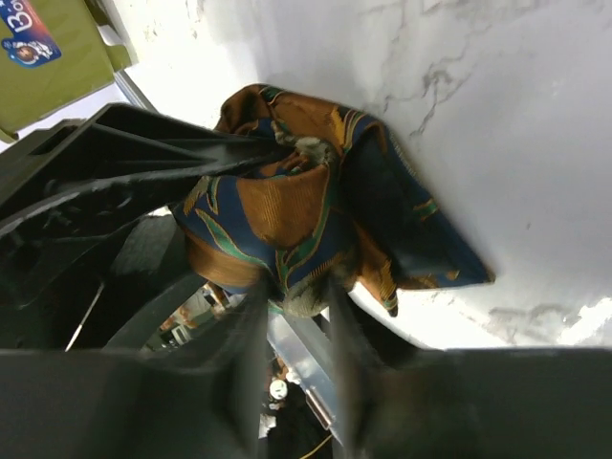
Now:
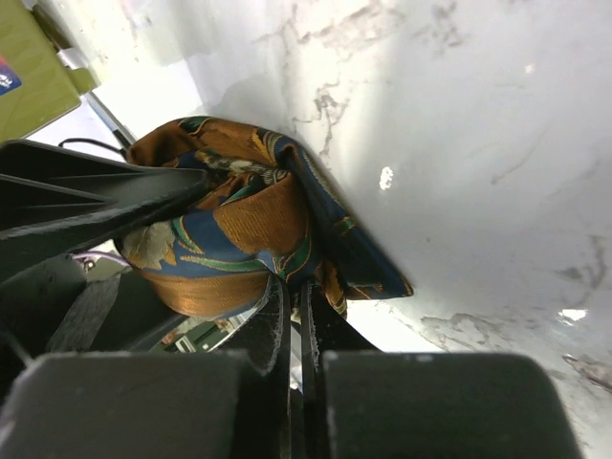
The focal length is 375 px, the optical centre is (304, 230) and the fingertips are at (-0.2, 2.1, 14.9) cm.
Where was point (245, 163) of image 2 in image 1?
[313, 140]
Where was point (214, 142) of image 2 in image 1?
[286, 115]
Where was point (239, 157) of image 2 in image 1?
[307, 134]
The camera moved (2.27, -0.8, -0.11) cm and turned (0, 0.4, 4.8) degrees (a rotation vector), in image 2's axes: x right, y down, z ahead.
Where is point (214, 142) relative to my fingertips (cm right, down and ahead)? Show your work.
Same point in image 1: (286, 115)
Lens distortion: small
Corrected for the turn = (286, 115) rotated by (0, -0.4, -4.8) degrees = (274, 117)
Parallax in x = 274 - 214 = 60 px
Pixels from centre = 274 - 304 = -30 px
Depth = (focal length * move right - pixels from centre * move ahead) / parallax = (375 * 2.27 - (-30) * (-0.11)) / 60 = (851.25 - 3.3) / 60 = 847.95 / 60 = 14.1 cm
Right of the camera = (x - centre x) * depth / focal length = (214 - 304) * 14.1 / 375 = -3.4 cm
Down from the camera = (y - centre y) * depth / focal length = (142 - 230) * 14.1 / 375 = -3.3 cm
From the fingertips = (right, down, depth) - fingertips = (-3.4, -3.3, 14.1) - (-0.2, 2.1, 14.9) = (-3.2, -5.4, -0.8) cm
Between the fingers? no
